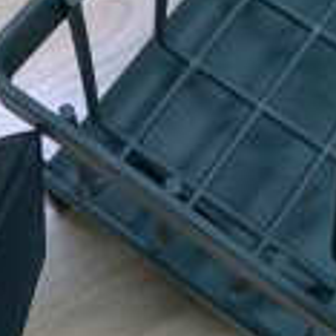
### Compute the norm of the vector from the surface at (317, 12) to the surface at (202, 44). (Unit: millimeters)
I'd say 38 mm.

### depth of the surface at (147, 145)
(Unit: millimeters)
Close to 181 mm.

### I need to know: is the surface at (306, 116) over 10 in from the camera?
No.

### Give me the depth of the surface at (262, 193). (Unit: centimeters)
Roughly 18.0 cm from the viewpoint.

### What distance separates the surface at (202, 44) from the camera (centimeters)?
Looks like 19.2 cm.

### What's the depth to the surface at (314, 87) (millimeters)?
Estimated at 190 mm.

